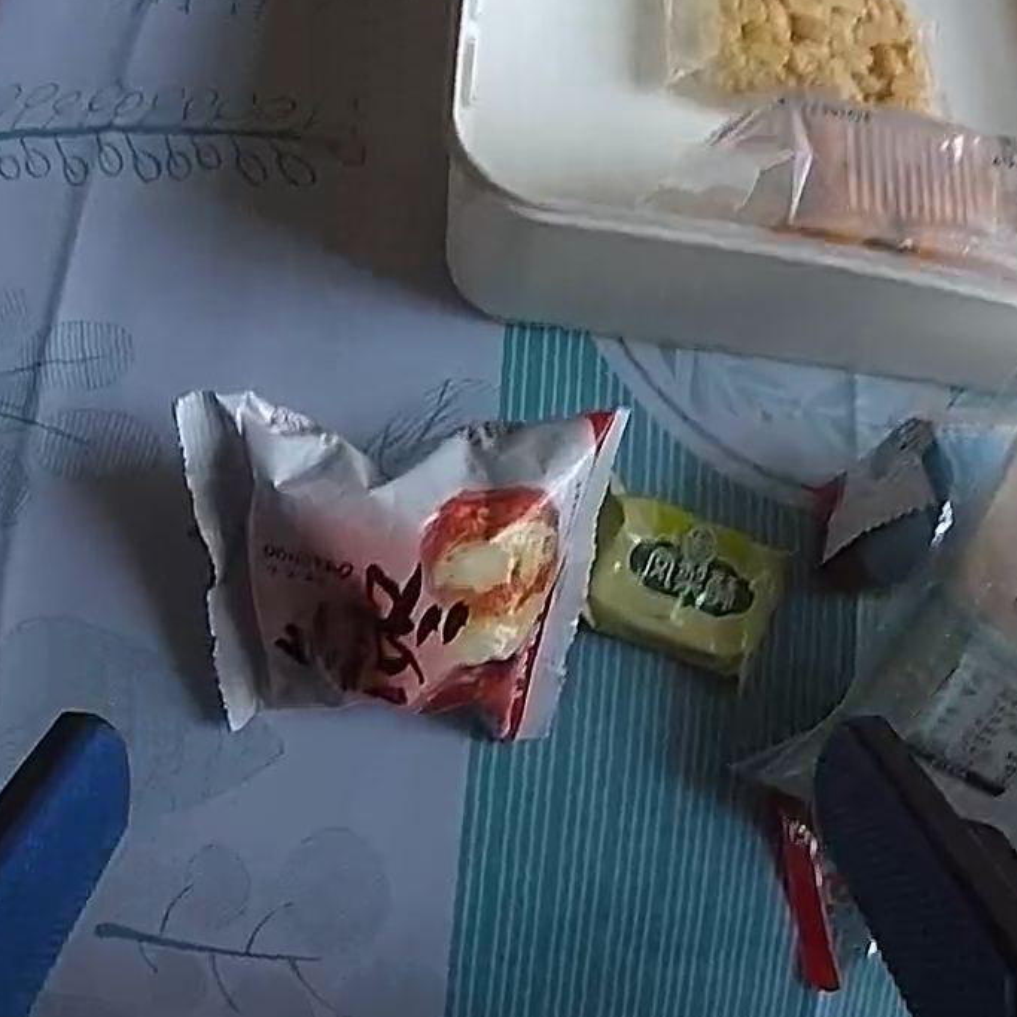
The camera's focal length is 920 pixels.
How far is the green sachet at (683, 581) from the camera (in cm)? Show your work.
Actual size ≈ 4.0 cm
Opposite edges: (657, 652), (707, 518)
Size in the image = √((707 - 657)² + (652 - 518)²) = 143 px
Distance from the camera = focal length · actual size / size in the image = 920 · 4.0 / 143 = 25.7 cm
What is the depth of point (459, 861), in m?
0.239
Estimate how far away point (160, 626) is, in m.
0.243
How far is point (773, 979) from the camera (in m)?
0.241
